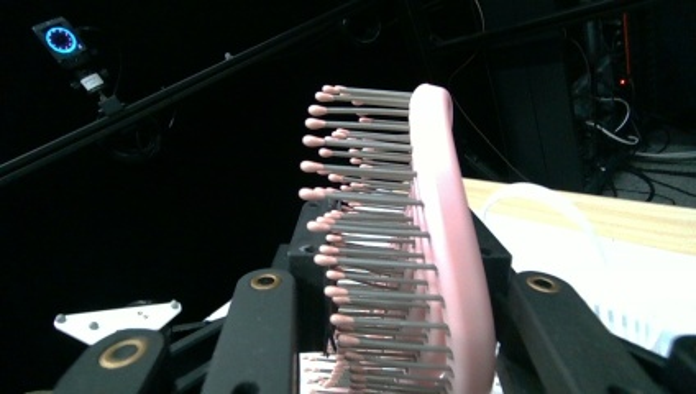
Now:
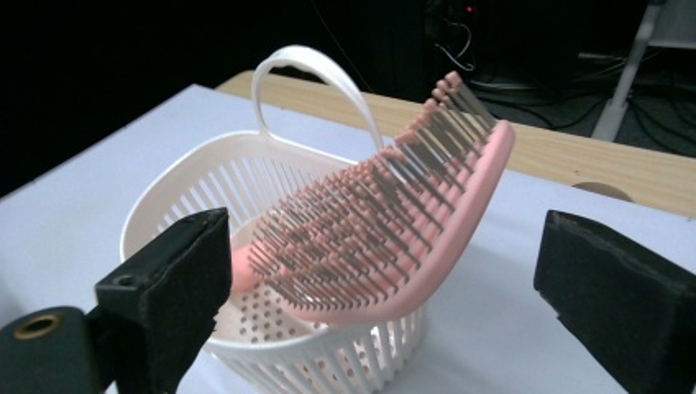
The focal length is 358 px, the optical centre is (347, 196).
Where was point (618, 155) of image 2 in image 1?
out of view
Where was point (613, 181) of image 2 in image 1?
out of view
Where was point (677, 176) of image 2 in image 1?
out of view
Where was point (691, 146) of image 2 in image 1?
out of view
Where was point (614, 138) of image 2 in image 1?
out of view
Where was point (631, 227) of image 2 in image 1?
out of view
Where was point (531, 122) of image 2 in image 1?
out of view
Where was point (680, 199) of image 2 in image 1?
out of view
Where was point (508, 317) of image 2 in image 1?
out of view
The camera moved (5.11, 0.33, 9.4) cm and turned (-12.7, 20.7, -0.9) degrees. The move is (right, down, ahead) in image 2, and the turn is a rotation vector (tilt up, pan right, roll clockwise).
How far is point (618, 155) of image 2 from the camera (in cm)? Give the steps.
In image 1: out of view, so can't triangulate
Estimated depth ≈ 32.1 cm
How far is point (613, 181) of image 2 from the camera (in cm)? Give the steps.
In image 1: out of view, so can't triangulate
Estimated depth ≈ 30.1 cm
